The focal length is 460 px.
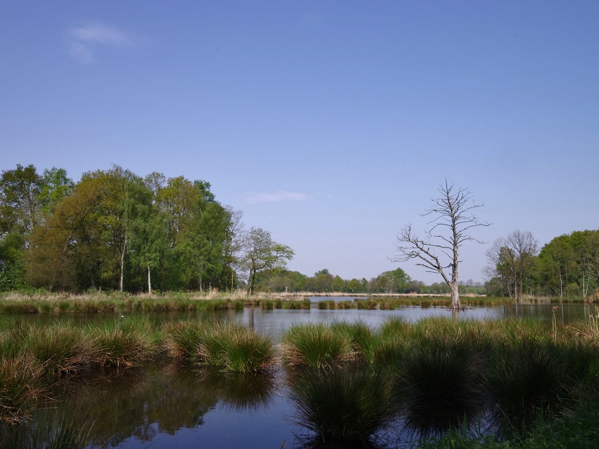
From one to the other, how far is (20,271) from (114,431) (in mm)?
38249

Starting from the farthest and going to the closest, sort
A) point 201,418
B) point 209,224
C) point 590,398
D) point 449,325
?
point 209,224 → point 449,325 → point 201,418 → point 590,398

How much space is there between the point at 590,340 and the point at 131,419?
798 cm

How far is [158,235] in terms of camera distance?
40474 millimetres

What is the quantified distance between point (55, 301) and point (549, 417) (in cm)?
2816

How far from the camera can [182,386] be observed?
26.4 feet

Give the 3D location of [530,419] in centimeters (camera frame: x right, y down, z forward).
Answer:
(250, 211, 491)

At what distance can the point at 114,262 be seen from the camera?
134 feet

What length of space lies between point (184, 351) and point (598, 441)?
8.93 metres

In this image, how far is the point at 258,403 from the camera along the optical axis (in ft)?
23.3

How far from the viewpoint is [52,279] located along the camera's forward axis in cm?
3537

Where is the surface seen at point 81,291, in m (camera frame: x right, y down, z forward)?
(-18.64, 5.73, 39.37)

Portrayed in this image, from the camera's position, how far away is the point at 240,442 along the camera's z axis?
529cm

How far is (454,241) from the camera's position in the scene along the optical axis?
23.6 m

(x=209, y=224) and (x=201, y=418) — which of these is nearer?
(x=201, y=418)

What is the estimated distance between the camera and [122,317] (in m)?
14.4

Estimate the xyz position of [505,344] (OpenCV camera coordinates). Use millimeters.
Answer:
(3810, 2220, 8421)

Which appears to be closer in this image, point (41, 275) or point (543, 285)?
point (41, 275)

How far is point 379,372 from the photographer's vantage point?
21.0ft

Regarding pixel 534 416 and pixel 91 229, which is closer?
pixel 534 416

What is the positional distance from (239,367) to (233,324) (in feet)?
5.30

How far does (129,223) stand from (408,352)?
118 ft

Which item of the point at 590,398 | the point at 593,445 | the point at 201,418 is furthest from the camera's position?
the point at 201,418
